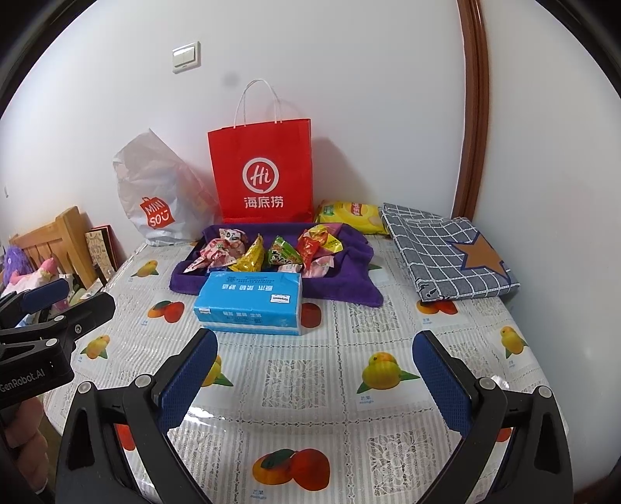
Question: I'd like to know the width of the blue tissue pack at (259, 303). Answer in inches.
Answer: 3.6

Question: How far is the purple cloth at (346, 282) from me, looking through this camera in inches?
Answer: 15.3

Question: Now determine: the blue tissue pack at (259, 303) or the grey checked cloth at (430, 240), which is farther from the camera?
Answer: grey checked cloth

